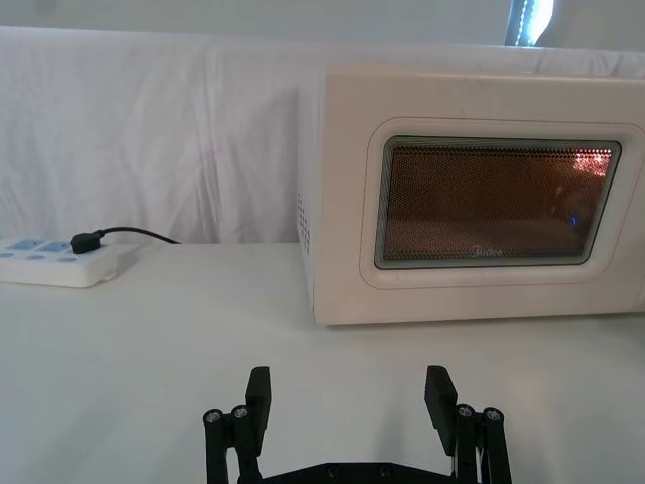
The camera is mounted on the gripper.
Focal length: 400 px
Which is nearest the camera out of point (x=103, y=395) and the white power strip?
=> Point (x=103, y=395)
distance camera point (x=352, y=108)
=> 309 mm
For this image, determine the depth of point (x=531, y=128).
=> 337 mm
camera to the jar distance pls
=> I can't tell, because I don't see any jar.
